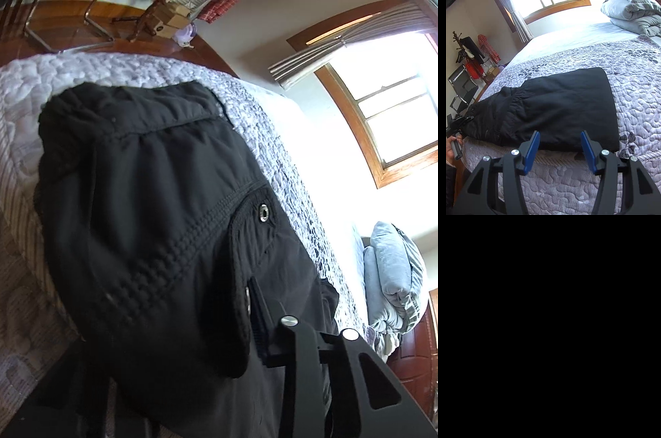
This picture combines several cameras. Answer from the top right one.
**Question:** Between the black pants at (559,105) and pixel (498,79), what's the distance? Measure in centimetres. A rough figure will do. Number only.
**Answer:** 75

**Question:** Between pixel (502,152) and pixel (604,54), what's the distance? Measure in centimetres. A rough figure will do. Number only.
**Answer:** 57

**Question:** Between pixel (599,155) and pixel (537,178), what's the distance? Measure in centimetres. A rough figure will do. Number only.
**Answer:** 18

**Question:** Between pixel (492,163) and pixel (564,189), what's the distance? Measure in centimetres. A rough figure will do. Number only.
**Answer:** 16

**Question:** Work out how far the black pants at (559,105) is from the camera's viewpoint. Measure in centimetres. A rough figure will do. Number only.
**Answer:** 20

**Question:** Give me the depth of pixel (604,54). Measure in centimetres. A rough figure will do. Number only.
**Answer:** 39

